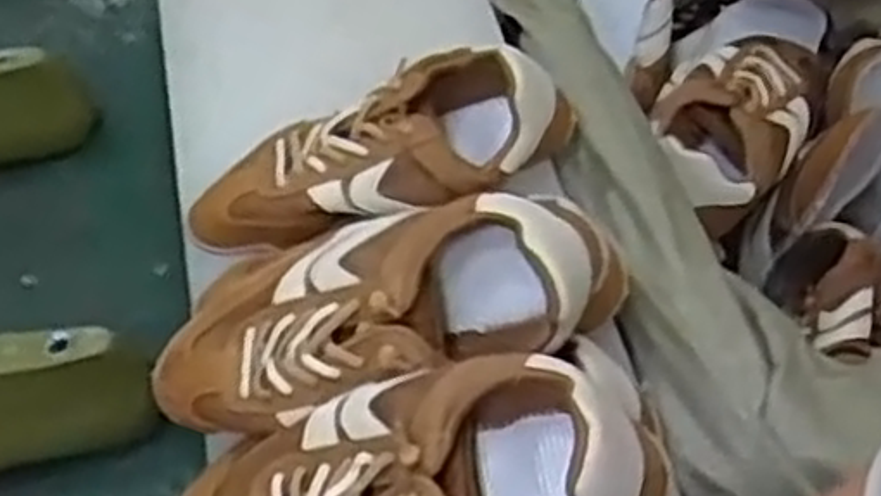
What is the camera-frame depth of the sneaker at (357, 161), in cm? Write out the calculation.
Edge pixels: (187, 217), (571, 108)
Physical size across the line of sight ≈ 25.3 cm
Apparent size = √((571 − 187)² + (217 − 108)²) = 399 px
Focal length ≈ 1200 px
Distance from the camera = focal length × physical size ÷ apparent size = 1200 × 25.3 ÷ 399 = 76.1 cm
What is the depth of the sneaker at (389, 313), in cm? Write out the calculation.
Edge pixels: (154, 371), (612, 244)
Physical size across the line of sight ≈ 25.1 cm
Apparent size = √((612 − 154)² + (371 − 244)²) = 475 px
Distance from the camera = focal length × physical size ÷ apparent size = 1200 × 25.1 ÷ 475 = 63.4 cm
